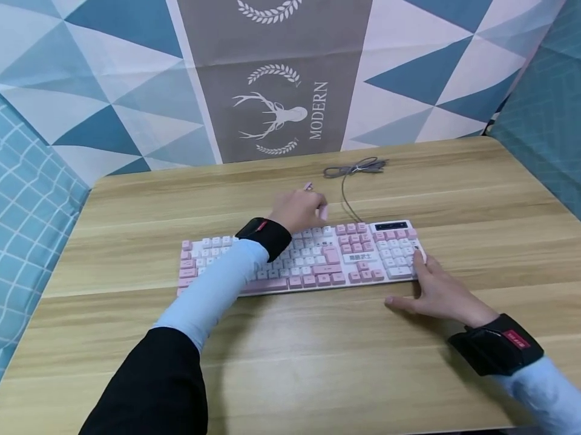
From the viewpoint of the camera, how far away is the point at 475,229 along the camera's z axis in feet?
1.831

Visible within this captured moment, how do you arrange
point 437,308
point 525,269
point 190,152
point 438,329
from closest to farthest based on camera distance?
1. point 437,308
2. point 438,329
3. point 525,269
4. point 190,152

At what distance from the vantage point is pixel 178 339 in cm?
26.5

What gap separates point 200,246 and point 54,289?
11.04 inches

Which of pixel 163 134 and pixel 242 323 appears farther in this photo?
pixel 163 134

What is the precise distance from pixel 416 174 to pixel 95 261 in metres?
0.703

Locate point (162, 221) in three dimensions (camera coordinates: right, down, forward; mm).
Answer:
(-275, 11, 577)

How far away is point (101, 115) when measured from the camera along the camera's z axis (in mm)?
551

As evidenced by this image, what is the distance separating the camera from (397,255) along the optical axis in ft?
1.644

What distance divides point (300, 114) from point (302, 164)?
13.0cm

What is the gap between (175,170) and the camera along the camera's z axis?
0.692 m

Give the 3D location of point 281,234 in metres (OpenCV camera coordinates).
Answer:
(-0.013, 0.027, 0.413)

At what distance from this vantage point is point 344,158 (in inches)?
27.47

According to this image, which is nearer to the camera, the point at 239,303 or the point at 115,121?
the point at 239,303

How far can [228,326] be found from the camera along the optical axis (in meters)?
0.443

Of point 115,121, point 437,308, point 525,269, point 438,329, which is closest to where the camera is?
point 437,308

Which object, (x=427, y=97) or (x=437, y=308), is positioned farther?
(x=427, y=97)

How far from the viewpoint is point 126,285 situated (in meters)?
0.480

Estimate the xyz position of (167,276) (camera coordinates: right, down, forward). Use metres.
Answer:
(-0.223, 0.120, 0.492)

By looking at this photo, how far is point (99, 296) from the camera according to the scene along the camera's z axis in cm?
46.9

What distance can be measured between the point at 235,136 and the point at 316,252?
356mm

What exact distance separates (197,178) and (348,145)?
14.82 inches

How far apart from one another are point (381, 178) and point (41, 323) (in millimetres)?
726
